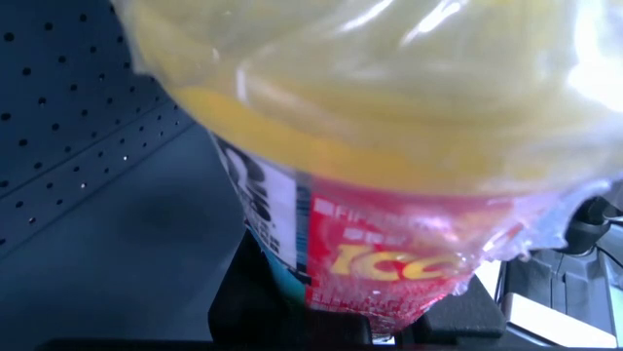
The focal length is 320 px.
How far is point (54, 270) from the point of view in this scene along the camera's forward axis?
0.264 meters

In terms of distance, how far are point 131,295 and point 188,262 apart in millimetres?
52

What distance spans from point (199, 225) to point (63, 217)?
123 mm

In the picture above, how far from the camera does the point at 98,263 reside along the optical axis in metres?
0.276

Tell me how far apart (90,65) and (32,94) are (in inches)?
1.85

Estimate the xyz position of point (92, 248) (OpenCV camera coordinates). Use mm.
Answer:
(-197, 61, 284)

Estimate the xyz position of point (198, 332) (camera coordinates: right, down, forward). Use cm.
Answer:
(-9.5, 12.6, 26.3)

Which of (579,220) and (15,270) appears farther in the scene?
(579,220)

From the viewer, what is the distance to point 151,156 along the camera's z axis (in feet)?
1.207

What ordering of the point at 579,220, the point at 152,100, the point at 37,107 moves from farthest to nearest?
the point at 579,220, the point at 152,100, the point at 37,107

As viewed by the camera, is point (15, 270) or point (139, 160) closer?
point (15, 270)

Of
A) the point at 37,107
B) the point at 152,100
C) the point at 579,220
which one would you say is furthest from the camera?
the point at 579,220

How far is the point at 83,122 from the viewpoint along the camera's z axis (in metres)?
0.275

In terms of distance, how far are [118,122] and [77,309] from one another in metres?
0.170

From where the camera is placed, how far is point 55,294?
25.2 centimetres

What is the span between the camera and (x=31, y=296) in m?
0.248

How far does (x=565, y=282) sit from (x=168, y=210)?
57.1cm

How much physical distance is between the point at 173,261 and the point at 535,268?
0.525 meters

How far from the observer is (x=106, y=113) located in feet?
0.957

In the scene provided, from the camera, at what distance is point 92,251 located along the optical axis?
28.2 cm

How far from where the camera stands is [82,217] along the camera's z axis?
0.301 metres

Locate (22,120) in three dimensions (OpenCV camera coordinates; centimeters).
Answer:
(-21.2, -4.4, 23.0)
